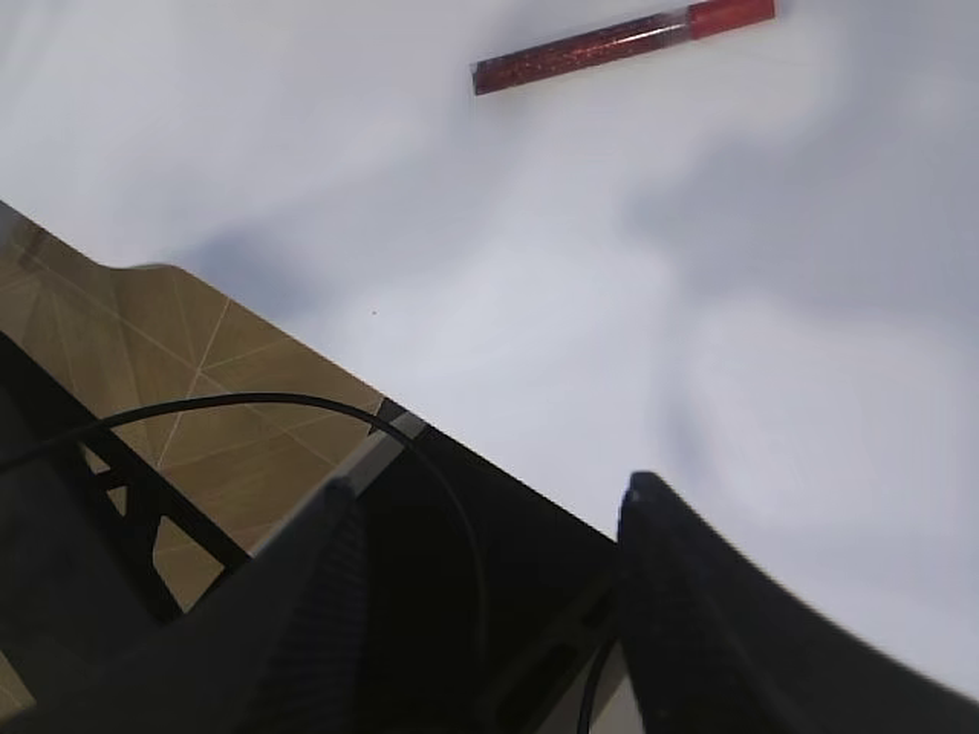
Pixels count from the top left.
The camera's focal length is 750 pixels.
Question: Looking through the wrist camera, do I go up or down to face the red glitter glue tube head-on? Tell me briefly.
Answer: Up, toward the red glitter glue tube.

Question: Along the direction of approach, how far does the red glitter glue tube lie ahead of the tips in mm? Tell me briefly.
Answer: Approx. 242 mm.

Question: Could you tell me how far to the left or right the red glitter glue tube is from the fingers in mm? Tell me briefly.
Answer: Roughly 78 mm right for the red glitter glue tube.

